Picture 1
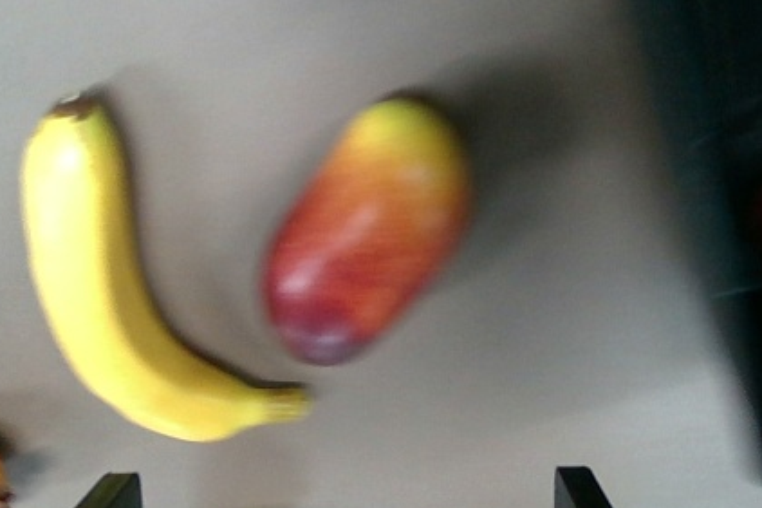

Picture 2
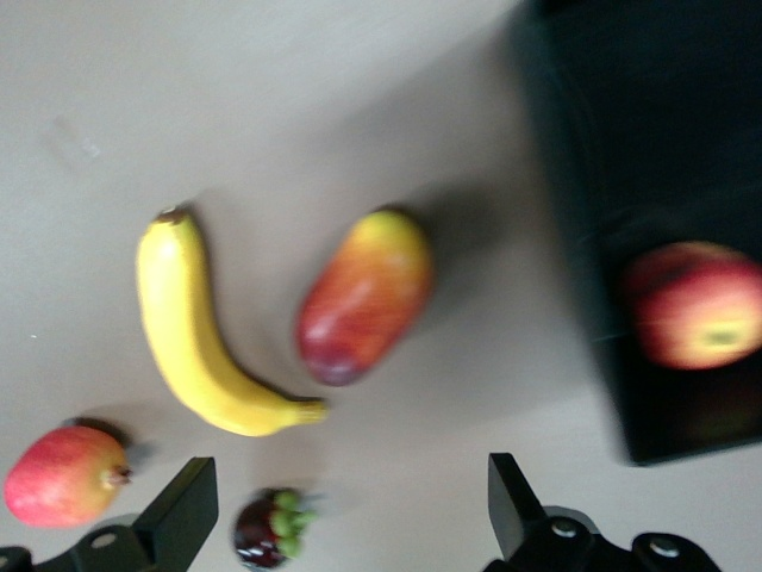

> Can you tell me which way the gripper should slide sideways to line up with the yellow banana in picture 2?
Left
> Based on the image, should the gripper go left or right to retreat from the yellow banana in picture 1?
Right
